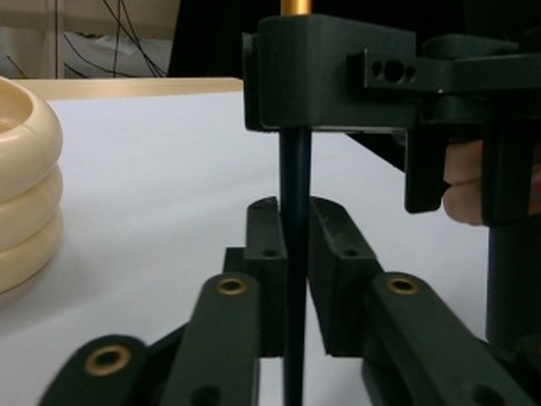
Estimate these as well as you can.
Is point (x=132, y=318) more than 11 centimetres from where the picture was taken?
Yes.
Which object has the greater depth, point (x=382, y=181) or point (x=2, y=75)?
point (x=2, y=75)
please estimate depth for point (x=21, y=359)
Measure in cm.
18.3
